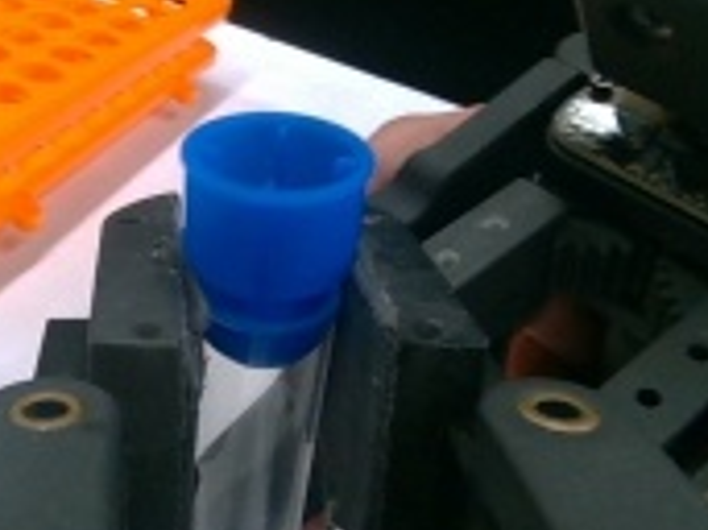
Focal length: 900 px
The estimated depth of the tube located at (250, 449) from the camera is 10 centimetres.
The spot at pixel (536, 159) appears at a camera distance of 16 centimetres.
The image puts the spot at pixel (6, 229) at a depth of 31 centimetres.
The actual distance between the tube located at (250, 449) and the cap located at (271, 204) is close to 3 centimetres.
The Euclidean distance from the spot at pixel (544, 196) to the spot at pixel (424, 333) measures 7 centimetres.
